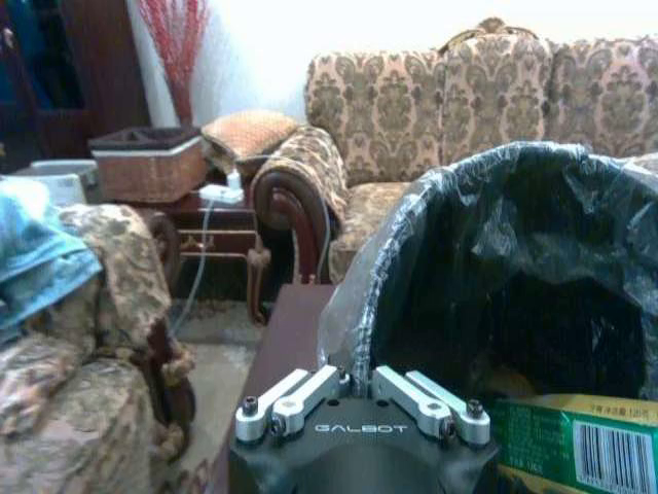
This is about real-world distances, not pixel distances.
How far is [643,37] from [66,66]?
3.030 metres

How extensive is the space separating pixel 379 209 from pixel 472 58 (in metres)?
0.800

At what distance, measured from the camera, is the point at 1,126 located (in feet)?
6.600

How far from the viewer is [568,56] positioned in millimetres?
1652

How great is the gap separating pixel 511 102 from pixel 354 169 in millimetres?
846

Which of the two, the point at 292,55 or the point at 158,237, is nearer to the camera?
the point at 158,237

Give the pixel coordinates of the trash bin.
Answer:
(494, 258)

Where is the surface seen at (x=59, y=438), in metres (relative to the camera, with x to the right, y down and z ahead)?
(-0.571, 0.294, 0.691)

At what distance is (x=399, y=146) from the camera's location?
70.90 inches

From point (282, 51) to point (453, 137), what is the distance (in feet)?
3.622

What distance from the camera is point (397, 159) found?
1809 millimetres

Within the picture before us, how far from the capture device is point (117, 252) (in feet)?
2.985

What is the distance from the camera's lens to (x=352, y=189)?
1.801 meters

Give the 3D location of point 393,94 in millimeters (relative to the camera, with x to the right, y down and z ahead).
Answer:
(321, -624, 1773)

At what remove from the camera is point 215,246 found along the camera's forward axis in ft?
5.321

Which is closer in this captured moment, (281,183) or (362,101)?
(281,183)

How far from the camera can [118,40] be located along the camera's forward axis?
6.668 ft

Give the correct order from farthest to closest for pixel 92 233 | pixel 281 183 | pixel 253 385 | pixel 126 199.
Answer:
pixel 126 199
pixel 281 183
pixel 92 233
pixel 253 385

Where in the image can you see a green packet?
[575, 444]
